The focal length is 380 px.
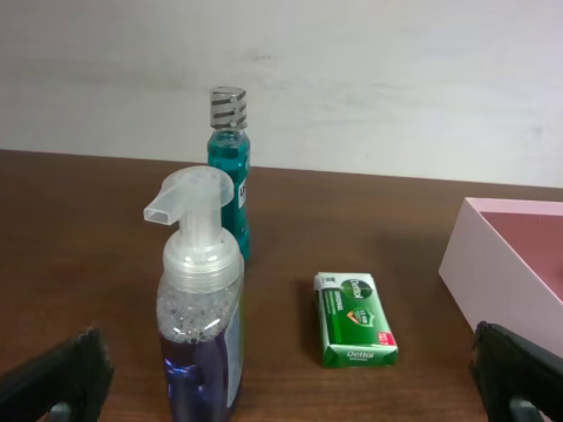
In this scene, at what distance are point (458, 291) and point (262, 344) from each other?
7.72 inches

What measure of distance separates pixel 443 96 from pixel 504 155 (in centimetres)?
15.5

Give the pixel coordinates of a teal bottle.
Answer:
(231, 170)

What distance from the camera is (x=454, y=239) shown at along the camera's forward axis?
373mm

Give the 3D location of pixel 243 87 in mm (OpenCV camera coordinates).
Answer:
(-58, -188, 582)

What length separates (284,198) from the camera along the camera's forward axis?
54.2cm

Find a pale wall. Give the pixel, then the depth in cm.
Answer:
(389, 81), 56.9 cm

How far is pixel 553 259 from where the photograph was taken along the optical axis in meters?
0.403

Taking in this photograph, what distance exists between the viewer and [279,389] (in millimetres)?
279

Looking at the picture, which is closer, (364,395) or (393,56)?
(364,395)

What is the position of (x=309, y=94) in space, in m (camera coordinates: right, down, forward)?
(0.043, -0.179, 0.583)

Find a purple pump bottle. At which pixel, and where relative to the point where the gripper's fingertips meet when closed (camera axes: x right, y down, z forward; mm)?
(198, 306), offset (-44, 15, 99)

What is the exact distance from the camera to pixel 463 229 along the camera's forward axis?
1.166 feet

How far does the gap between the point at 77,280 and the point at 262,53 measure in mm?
388

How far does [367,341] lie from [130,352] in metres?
0.185

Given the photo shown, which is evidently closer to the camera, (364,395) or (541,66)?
(364,395)

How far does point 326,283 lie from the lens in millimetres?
343

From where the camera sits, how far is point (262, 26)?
0.539 m

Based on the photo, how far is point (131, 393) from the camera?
0.271 meters

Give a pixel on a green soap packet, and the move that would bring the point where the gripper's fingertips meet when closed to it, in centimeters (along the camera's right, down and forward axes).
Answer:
(355,317), offset (5.8, 5.2, 21.3)

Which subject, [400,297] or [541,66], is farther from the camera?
[541,66]
